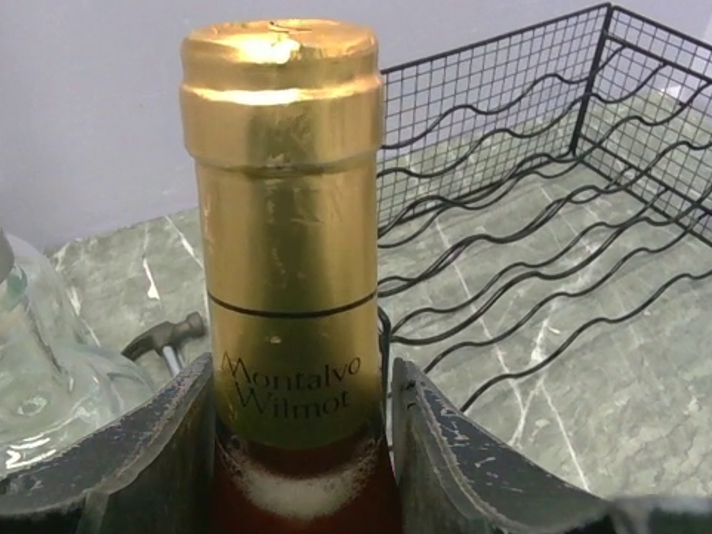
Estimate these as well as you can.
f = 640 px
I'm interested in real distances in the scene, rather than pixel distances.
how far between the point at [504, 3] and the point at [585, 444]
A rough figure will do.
Approximately 40 cm

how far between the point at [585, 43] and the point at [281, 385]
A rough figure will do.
Approximately 67 cm

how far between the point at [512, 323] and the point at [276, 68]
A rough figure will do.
Approximately 43 cm

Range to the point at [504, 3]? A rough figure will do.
Approximately 60 cm

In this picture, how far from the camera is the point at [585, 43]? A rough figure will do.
Approximately 66 cm

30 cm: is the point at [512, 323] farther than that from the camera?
Yep

